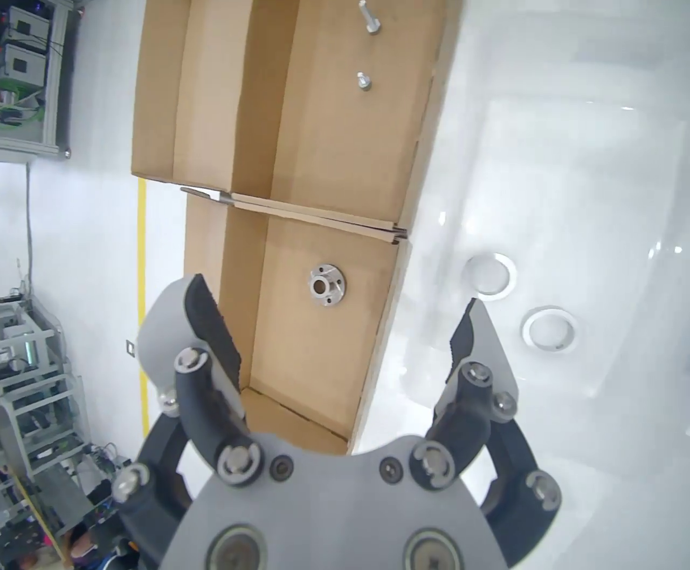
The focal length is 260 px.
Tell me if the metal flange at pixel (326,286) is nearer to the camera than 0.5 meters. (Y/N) Y.
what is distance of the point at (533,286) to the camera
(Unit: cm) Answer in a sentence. Looking through the camera, the point at (533,286) is about 25.1 centimeters away.
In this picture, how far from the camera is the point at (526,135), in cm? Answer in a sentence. From where the picture was taken, the point at (526,135) is about 23.6 centimeters away.
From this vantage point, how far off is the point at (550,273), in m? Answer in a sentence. The point at (550,273) sits 0.243 meters from the camera.
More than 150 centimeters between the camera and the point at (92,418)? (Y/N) Y.
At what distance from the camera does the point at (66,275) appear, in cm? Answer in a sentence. The distance from the camera to the point at (66,275) is 237.9 centimeters.
